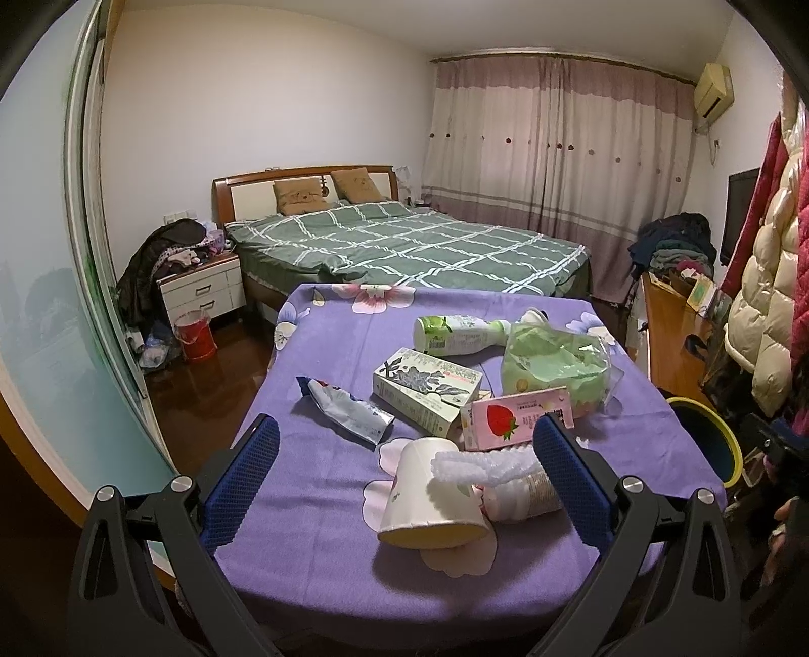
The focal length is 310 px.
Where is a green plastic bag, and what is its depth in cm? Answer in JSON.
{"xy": [550, 368], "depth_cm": 34.0}
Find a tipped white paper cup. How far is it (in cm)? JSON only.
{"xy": [430, 500], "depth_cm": 19.9}
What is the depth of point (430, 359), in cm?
39.5
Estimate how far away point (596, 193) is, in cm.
231.3
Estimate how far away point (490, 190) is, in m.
3.009
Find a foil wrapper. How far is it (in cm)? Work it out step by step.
Location: (344, 412)
Endpoints: (332, 421), (348, 392)
Span in the image = sqrt((348 - 332)^2 + (421 - 392)^2) = 33 px
Physical span: about 3.7 cm
Depth = focal length * physical span / span in the image = 310 * 3.7 / 33 = 34.8 cm
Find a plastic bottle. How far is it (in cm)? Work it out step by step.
Location: (455, 333)
Endpoints: (461, 316), (461, 355)
Span in the image = 355 - 316 = 39 px
Physical span: about 5.7 cm
Depth = focal length * physical span / span in the image = 310 * 5.7 / 39 = 45.3 cm
